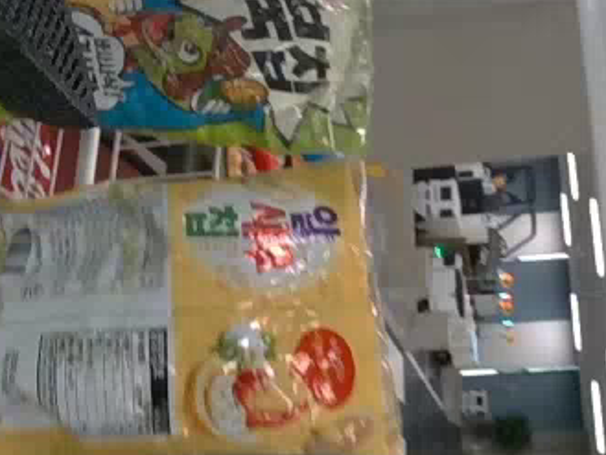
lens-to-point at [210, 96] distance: 43.1 centimetres
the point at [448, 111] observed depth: 220.8 centimetres
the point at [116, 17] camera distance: 43.7 centimetres
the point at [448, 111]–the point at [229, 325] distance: 192.1 centimetres
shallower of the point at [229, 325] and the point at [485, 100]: The point at [229, 325]
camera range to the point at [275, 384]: 38.7 centimetres
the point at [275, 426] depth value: 38.6 centimetres
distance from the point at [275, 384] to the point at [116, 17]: 22.7 centimetres
